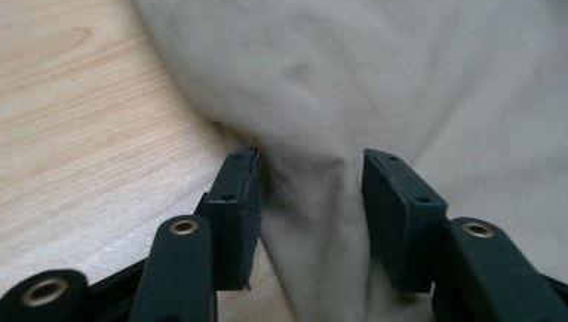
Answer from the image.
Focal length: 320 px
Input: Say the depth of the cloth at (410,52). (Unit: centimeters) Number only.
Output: 13.8
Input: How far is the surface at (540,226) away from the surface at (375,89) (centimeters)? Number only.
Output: 6.7
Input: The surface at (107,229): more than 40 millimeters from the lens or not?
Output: yes
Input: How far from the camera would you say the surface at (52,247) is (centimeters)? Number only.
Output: 9.7
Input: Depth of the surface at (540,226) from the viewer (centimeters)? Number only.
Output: 9.7
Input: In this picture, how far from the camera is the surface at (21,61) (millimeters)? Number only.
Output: 131
